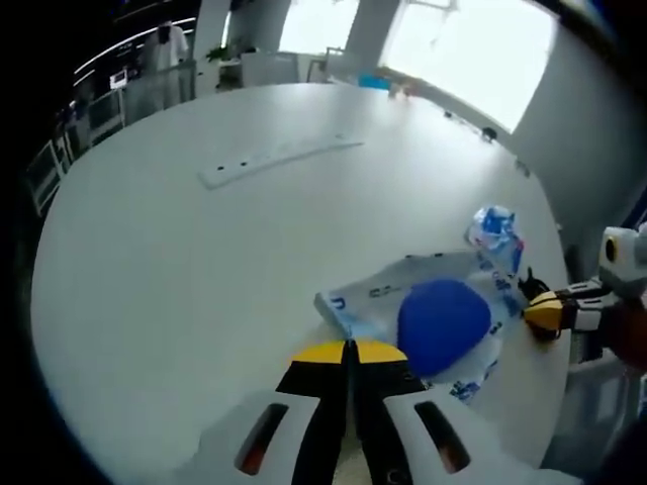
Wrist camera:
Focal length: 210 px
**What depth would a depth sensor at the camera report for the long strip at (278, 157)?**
288 millimetres

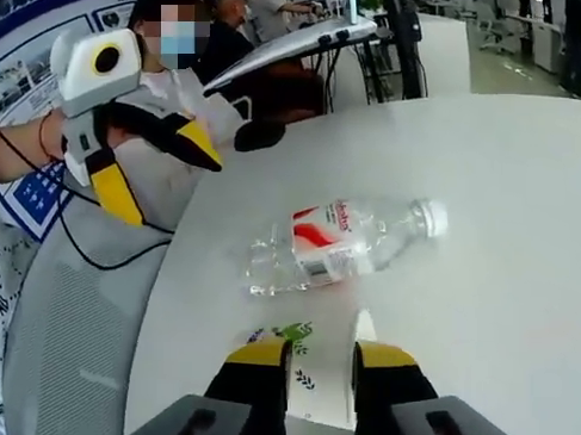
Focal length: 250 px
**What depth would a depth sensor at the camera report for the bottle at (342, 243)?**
163 millimetres

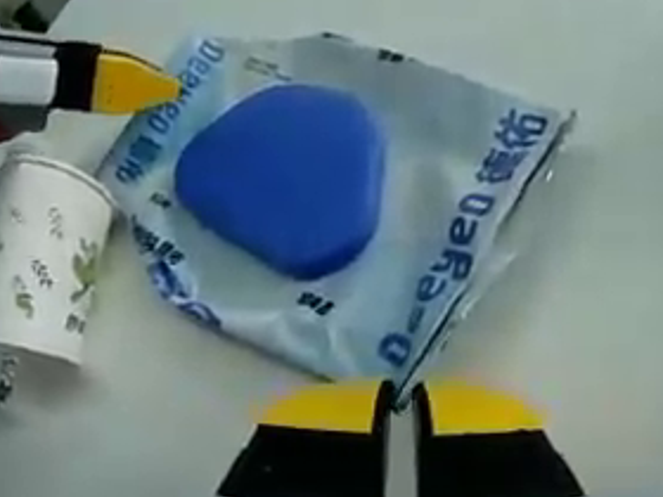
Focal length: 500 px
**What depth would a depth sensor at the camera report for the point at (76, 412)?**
202 millimetres

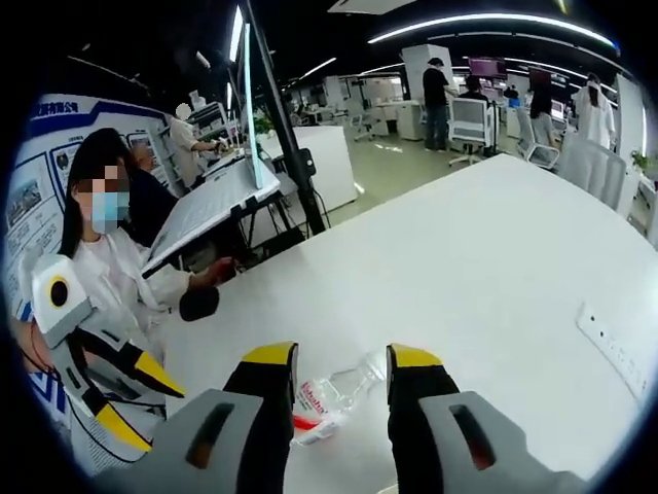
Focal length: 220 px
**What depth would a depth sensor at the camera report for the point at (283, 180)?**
344 millimetres

